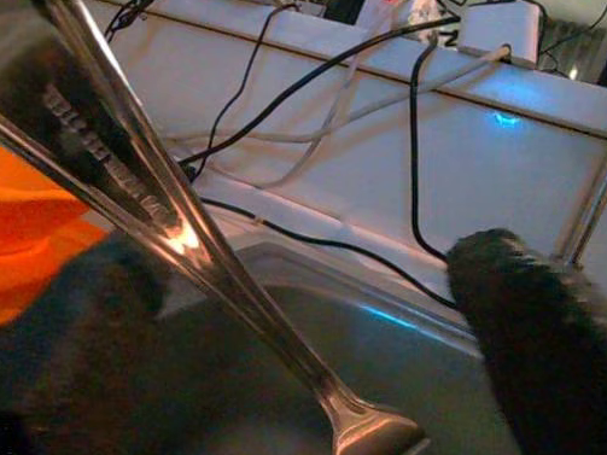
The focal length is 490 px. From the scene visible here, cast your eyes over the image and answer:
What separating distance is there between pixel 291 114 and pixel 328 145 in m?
0.057

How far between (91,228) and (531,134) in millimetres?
404

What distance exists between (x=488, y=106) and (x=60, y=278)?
0.476 meters

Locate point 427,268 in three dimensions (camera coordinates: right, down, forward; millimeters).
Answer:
(130, 43, 512)

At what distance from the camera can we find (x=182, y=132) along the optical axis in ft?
1.964

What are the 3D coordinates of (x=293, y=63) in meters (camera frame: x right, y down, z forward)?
(-0.011, -0.184, 0.533)

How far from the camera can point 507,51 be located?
43.5 cm

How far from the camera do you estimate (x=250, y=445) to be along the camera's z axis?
43.6cm

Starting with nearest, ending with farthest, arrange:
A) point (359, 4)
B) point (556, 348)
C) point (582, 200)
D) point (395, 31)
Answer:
point (556, 348) < point (582, 200) < point (395, 31) < point (359, 4)

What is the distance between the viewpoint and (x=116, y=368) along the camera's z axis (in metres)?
0.071

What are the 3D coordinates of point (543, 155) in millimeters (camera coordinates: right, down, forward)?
(229, -69, 464)

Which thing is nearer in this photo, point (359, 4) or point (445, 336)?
point (445, 336)

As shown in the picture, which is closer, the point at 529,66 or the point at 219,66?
the point at 529,66

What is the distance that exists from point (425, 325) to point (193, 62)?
0.407m

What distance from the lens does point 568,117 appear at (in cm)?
44.4

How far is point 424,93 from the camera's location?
477 mm

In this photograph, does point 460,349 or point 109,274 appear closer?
point 109,274

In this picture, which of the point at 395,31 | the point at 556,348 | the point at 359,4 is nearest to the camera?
the point at 556,348

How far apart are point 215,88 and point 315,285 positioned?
0.915ft

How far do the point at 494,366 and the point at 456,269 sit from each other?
2.3 centimetres

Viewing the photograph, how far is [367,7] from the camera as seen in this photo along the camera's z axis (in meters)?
0.559

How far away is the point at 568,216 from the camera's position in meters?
0.459

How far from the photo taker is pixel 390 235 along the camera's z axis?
0.537m
